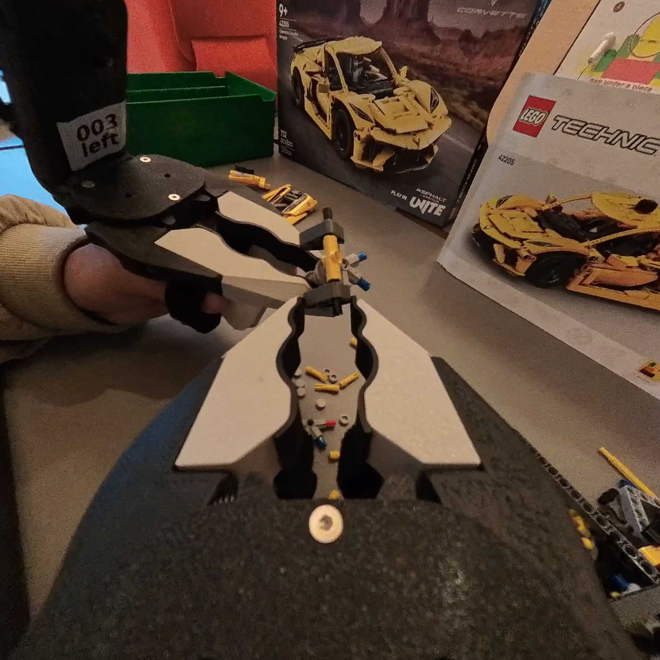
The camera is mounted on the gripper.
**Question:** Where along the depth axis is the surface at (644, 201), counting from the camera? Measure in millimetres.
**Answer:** About 217 mm.

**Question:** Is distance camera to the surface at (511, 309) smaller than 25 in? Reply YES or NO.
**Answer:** YES

